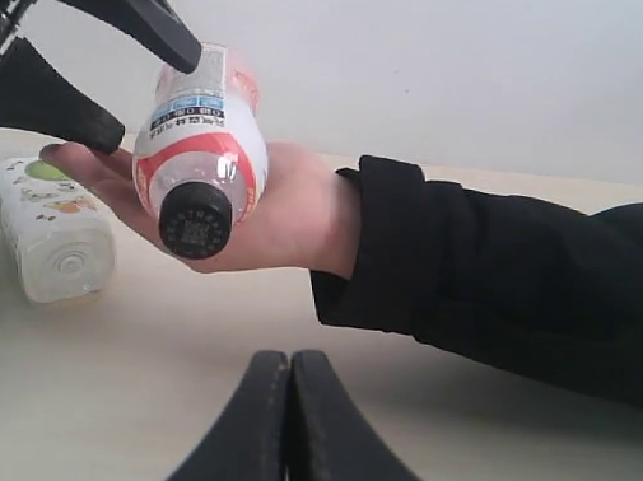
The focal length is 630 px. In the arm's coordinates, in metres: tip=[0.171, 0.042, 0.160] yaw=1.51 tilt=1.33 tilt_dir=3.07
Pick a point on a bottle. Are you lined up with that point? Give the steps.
Bottle: at (201, 154)
Spot straight below the gripper: below the image
Offset right in the image ~ -0.029 m
Offset up in the image ~ 0.123 m
Image right, in the arm's axes = (cos(yaw), sin(yaw)) = (cos(1.51), sin(1.51)) = (0.061, 0.998)
Image up, in the arm's axes = (-sin(yaw), cos(yaw)) = (-0.998, 0.061)
Move = offset right * image right + offset up * image up = -0.029 * (0.061, 0.998) + 0.123 * (-0.998, 0.061) = (-0.125, -0.021) m
Target = tip + move = (0.171, 0.042) + (-0.125, -0.021) = (0.046, 0.021) m
Distance to move = sqrt((-0.125)**2 + (-0.021)**2) = 0.127 m
Lined up (within 0.02 m)? 0.127 >= 0.02, so no
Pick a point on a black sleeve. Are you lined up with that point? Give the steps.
Black sleeve: at (555, 294)
Spot straight below the gripper: below the image
Offset right in the image ~ 0.132 m
Offset up in the image ~ 0.139 m
Image right, in the arm's axes = (cos(yaw), sin(yaw)) = (cos(1.51), sin(1.51)) = (0.061, 0.998)
Image up, in the arm's axes = (-sin(yaw), cos(yaw)) = (-0.998, 0.061)
Move = offset right * image right + offset up * image up = 0.132 * (0.061, 0.998) + 0.139 * (-0.998, 0.061) = (-0.131, 0.140) m
Target = tip + move = (0.171, 0.042) + (-0.131, 0.140) = (0.040, 0.182) m
Distance to move = sqrt((-0.131)**2 + 0.140**2) = 0.192 m
Lined up (within 0.02 m)? 0.192 >= 0.02, so no
